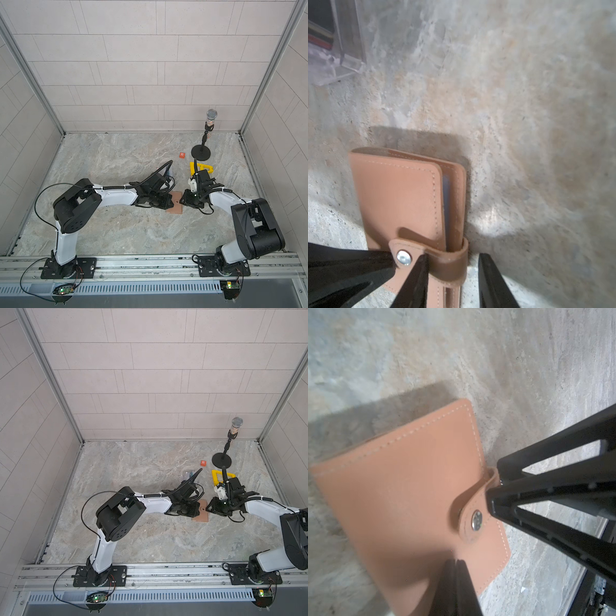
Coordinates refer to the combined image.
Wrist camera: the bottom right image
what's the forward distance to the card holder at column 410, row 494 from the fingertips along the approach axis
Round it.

Roughly 1 cm

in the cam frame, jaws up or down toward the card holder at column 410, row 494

Up

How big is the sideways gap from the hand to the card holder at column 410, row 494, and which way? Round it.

2 cm left

